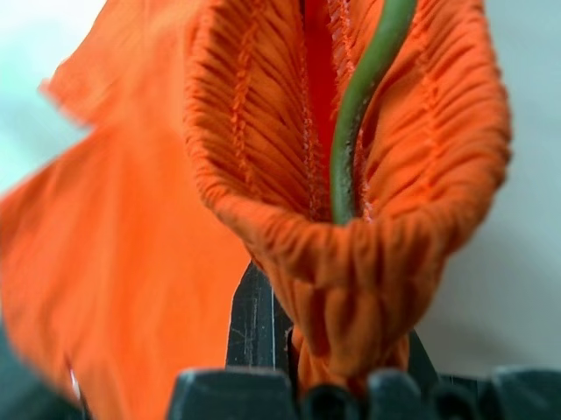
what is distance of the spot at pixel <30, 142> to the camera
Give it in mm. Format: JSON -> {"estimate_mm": 290}
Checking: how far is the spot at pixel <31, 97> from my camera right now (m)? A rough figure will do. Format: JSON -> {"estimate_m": 0.31}
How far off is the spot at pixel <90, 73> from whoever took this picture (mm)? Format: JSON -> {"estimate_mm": 294}
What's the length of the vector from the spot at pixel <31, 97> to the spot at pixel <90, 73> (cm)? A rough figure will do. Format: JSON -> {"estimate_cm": 6}
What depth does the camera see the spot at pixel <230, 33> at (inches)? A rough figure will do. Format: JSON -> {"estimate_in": 3}
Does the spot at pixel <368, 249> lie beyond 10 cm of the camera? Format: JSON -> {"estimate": false}
